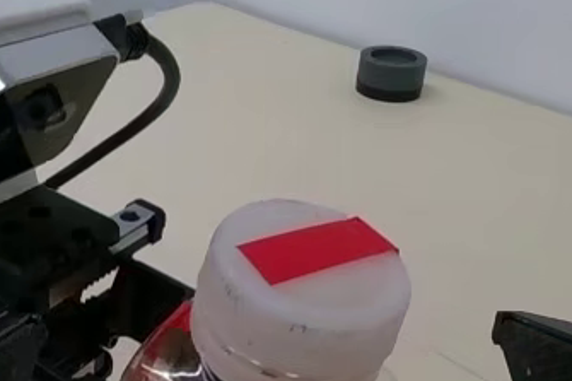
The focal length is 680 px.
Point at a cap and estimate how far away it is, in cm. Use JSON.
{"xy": [303, 339], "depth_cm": 11.6}
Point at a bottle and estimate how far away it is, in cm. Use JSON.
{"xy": [265, 368], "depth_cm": 12.3}
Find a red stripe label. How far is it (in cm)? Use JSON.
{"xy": [296, 253], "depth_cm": 12.7}
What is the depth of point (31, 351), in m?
0.10
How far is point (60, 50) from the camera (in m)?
0.15
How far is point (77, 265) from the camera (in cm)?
18.3
